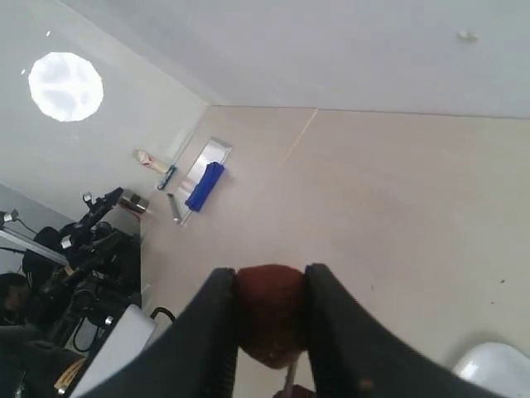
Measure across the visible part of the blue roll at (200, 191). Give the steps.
Real span ≈ 16.2 cm
Endpoints: (190, 209), (218, 163)
Span in the image = √((218 − 190)² + (209 − 163)²) = 54 px
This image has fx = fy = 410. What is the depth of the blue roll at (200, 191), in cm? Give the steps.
Distance = focal length × real span / span in the image = 410 × 16.2 / 54 = 123.0 cm
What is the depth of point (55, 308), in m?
1.124
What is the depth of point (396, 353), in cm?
7.3
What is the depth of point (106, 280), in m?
1.287
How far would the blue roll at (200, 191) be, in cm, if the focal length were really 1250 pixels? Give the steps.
Distance = focal length × real span / span in the image = 1250 × 16.2 / 54 = 375.0 cm
